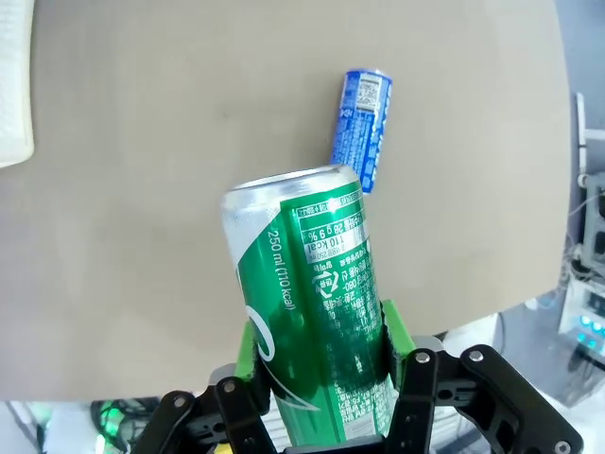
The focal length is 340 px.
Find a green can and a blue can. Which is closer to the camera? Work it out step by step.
Green can: at (318, 311), depth ≈ 11.0 cm
Blue can: at (363, 129), depth ≈ 34.0 cm
Compare the depths: 11.0 < 34.0
Answer: green can
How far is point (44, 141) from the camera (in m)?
0.295
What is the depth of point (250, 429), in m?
0.085
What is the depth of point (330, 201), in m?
0.105
